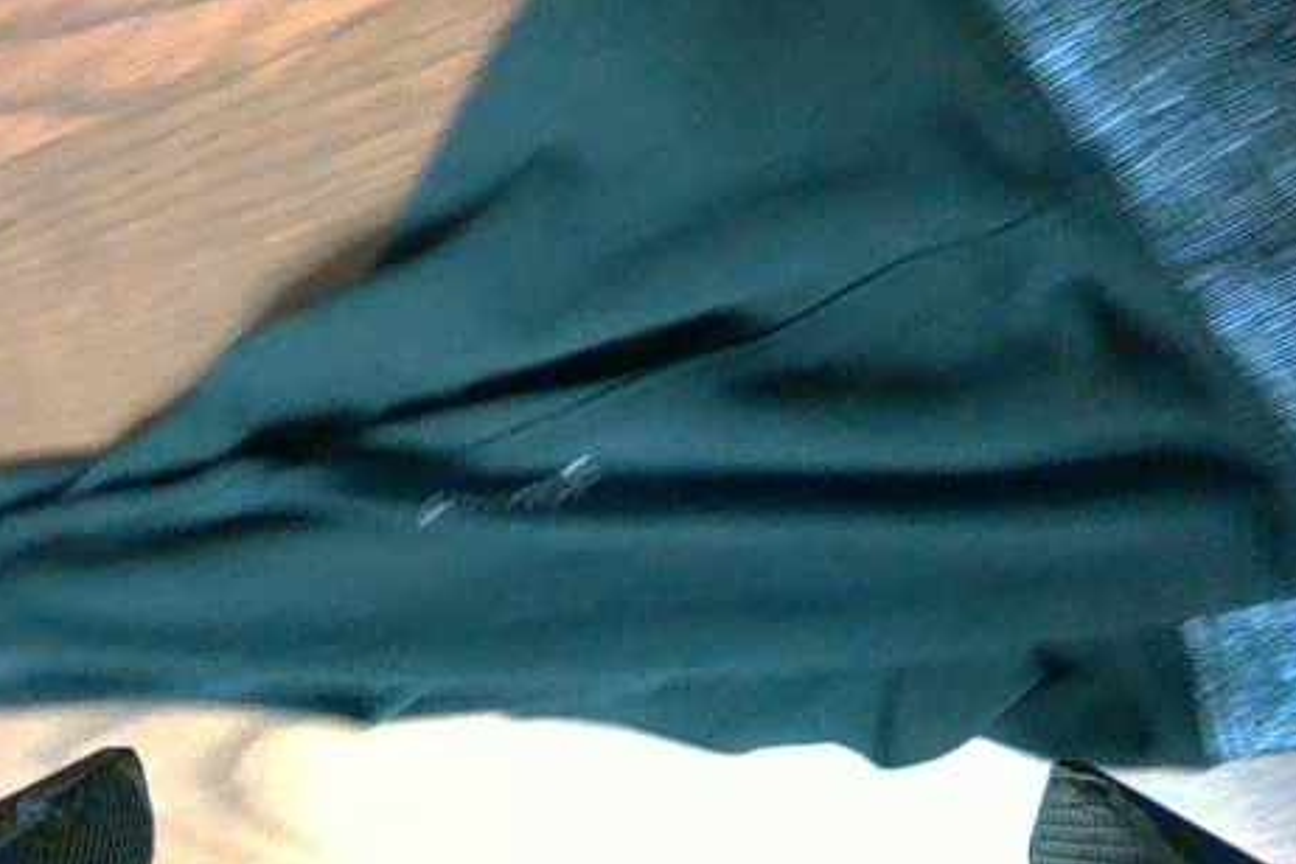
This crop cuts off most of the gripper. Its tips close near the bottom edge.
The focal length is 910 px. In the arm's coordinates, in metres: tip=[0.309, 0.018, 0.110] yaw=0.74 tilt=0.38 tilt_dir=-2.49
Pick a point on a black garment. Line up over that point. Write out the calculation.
Black garment: at (764, 433)
Where the gripper would land: (780, 489)
Offset right in the picture ~ -0.003 m
Offset up in the picture ~ 0.011 m
Picture right, in the arm's axes = (cos(yaw), sin(yaw)) = (cos(0.74), sin(0.74)) = (0.738, 0.674)
Picture up, in the arm's axes = (-sin(yaw), cos(yaw)) = (-0.674, 0.738)
Move = offset right * picture right + offset up * picture up = -0.003 * (0.738, 0.674) + 0.011 * (-0.674, 0.738) = (-0.010, 0.006) m
New position = tip + move = (0.309, 0.018) + (-0.010, 0.006) = (0.299, 0.024) m
Distance to move = sqrt((-0.010)**2 + 0.006**2) = 0.012 m
Already lined up (within 0.02 m)? 0.012 < 0.02, so yes
